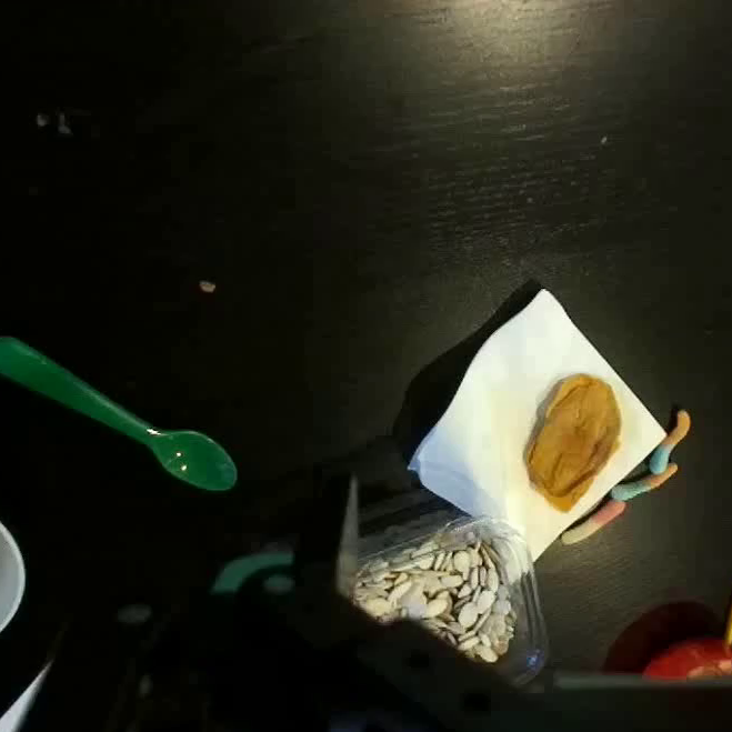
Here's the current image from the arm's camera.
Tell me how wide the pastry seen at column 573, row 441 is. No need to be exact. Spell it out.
Six centimetres.
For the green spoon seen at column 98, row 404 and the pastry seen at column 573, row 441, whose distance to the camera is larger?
The pastry.
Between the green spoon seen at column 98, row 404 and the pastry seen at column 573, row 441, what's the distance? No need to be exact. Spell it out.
Thirty-one centimetres.
